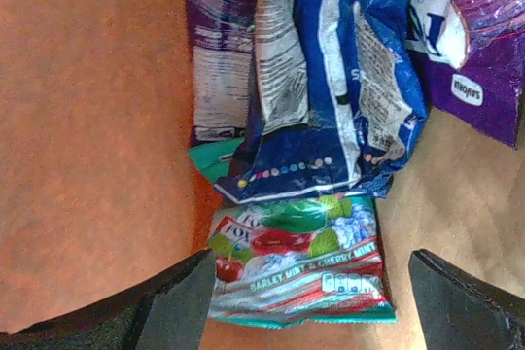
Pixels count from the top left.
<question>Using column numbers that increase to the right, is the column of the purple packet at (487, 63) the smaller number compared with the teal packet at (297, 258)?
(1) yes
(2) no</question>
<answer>(2)</answer>
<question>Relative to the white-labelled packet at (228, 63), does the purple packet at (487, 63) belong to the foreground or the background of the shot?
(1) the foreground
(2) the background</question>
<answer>(1)</answer>
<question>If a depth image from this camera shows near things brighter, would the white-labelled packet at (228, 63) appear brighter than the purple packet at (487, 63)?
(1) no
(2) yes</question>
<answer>(1)</answer>
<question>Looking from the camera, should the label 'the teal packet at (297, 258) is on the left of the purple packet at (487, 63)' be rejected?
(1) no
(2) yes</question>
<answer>(1)</answer>
